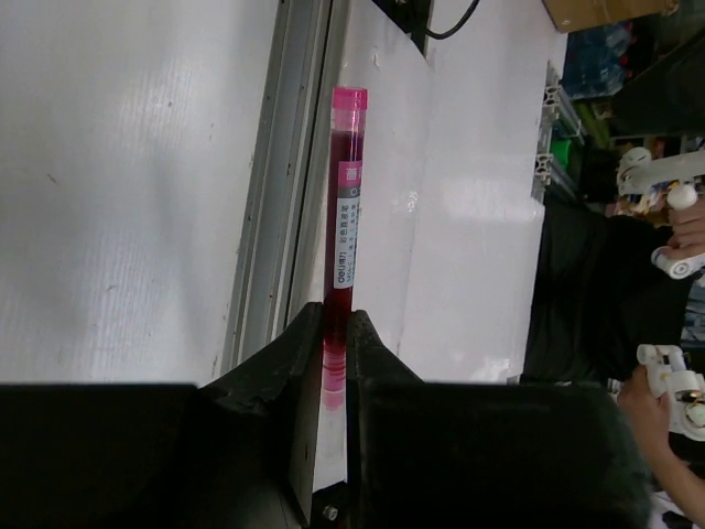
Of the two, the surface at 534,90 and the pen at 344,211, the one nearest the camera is the pen at 344,211.
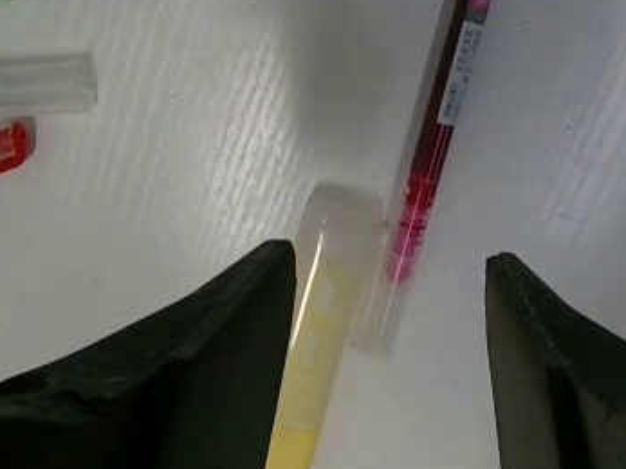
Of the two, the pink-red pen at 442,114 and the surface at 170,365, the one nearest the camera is the surface at 170,365.
